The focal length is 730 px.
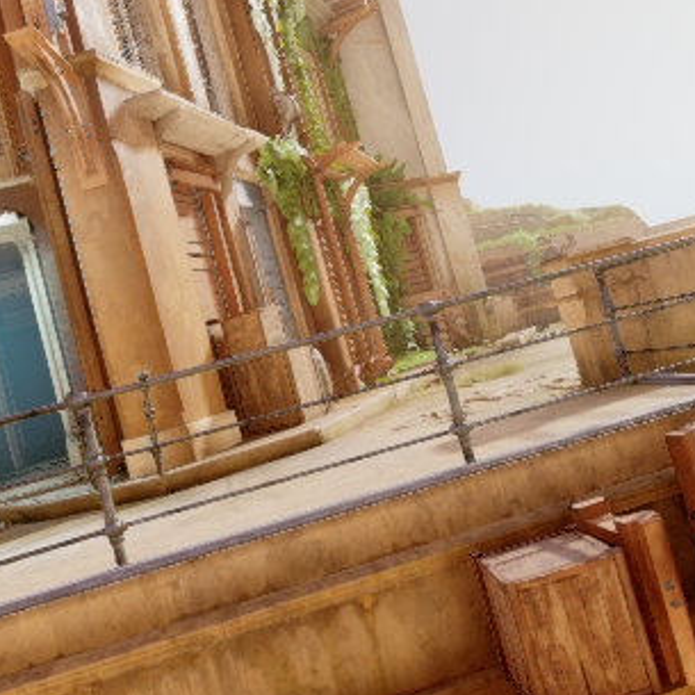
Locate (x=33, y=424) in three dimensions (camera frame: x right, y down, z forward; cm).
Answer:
(-798, 193, 1805)

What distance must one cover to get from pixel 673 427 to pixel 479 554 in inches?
57.7

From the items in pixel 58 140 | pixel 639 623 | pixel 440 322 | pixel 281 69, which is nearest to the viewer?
pixel 639 623

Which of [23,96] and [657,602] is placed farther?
[23,96]

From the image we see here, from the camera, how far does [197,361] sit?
27.1 feet

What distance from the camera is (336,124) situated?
1769cm

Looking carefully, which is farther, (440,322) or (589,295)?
(440,322)

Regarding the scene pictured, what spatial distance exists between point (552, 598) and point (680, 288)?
4124mm

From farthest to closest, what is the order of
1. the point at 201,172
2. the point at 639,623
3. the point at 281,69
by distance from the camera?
the point at 281,69, the point at 201,172, the point at 639,623

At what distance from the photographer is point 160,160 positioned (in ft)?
28.3

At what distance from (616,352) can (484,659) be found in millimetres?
3101

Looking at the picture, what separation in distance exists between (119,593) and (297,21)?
48.2 ft

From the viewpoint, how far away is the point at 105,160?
7.74m

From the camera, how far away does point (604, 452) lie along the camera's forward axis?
4.35m

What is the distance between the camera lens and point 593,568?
3.47 metres

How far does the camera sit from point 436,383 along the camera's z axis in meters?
11.6

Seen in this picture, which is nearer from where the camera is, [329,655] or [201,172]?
[329,655]

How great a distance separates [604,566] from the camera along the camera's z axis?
3479mm

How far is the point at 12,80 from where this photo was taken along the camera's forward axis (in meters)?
10.9

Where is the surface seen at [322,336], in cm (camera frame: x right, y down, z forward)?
(-15, -7, 416)

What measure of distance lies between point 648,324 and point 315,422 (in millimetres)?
3776

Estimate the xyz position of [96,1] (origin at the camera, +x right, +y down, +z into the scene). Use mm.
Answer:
(-2996, -4135, 8375)

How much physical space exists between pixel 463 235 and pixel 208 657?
54.4 ft
